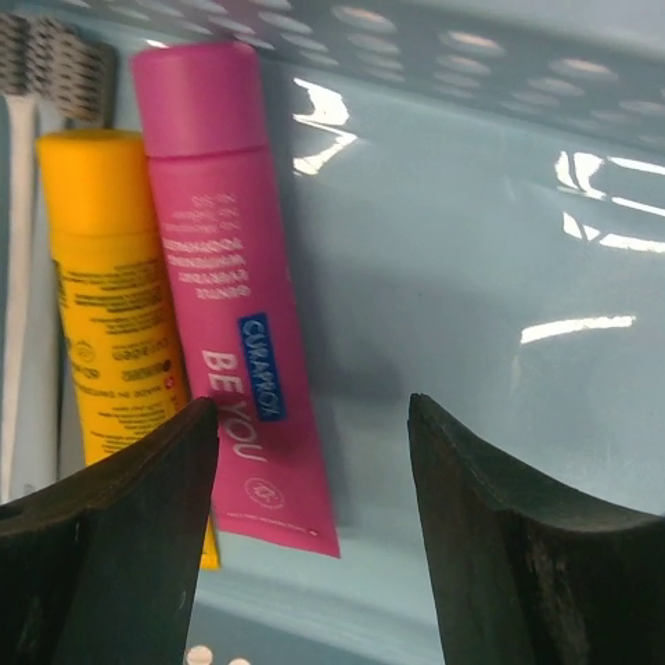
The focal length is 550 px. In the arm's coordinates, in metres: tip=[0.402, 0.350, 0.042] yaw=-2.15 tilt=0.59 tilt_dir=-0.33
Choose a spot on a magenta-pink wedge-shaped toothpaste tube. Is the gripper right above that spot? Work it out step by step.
Magenta-pink wedge-shaped toothpaste tube: pixel (198, 90)
Where the gripper would land: (314, 404)
Gap right in the image ≈ -0.018 m
Gap up in the image ≈ 0.079 m
Image right, in the arm's axes = (cos(yaw), sin(yaw)) = (cos(-2.15), sin(-2.15)) = (-0.547, -0.837)
Image up, in the arm's axes = (-sin(yaw), cos(yaw)) = (0.837, -0.547)
Move = gap right × image right + gap up × image up = -0.018 × (-0.547, -0.837) + 0.079 × (0.837, -0.547) = (0.076, -0.028) m
Goal = tip + move = (0.402, 0.350) + (0.076, -0.028) = (0.478, 0.322) m
Distance to move = √(0.076² + (-0.028)²) = 0.081 m
Lined up (within 0.02 m)? 0.081 ≥ 0.02, so no
